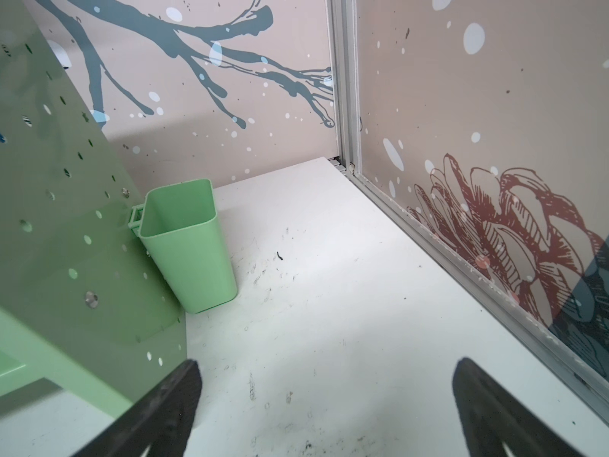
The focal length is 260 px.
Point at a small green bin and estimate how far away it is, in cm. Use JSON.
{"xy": [180, 216], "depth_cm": 28.1}
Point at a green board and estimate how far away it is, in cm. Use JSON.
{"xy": [53, 251], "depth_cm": 12.5}
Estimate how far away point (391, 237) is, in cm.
33.3
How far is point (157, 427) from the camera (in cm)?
7.1
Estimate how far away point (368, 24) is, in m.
0.379
